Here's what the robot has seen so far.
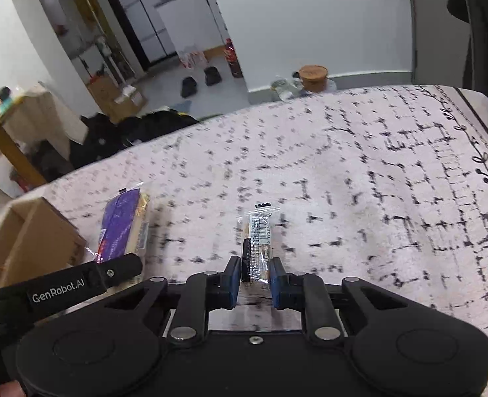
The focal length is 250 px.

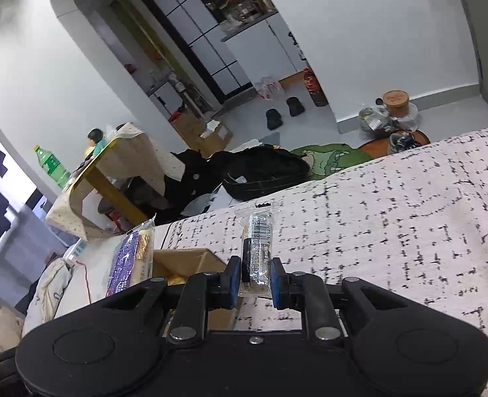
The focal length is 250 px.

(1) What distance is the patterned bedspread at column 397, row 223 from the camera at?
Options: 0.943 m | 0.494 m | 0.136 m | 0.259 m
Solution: 0.259 m
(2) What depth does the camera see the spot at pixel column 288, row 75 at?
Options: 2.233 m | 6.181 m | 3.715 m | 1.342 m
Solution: 2.233 m
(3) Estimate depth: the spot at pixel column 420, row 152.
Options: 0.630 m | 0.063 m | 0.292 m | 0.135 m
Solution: 0.292 m
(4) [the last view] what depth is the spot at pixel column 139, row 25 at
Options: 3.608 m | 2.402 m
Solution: 2.402 m
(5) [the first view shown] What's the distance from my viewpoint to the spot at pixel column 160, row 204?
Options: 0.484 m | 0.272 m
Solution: 0.272 m
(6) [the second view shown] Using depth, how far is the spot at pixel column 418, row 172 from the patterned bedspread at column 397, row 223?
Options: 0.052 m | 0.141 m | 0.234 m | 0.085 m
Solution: 0.085 m
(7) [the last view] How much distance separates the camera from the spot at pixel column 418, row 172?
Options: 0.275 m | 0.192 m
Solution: 0.275 m
